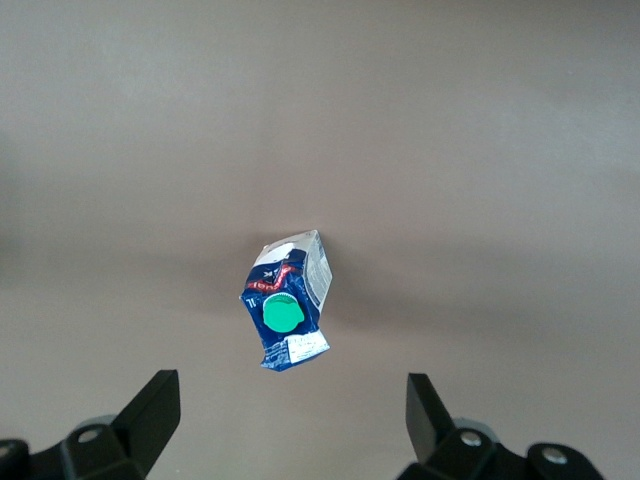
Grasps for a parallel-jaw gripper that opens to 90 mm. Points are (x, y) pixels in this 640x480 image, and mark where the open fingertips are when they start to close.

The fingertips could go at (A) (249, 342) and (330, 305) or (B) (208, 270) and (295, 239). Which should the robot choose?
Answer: A

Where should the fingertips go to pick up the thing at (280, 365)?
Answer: [[251, 322], [325, 298]]

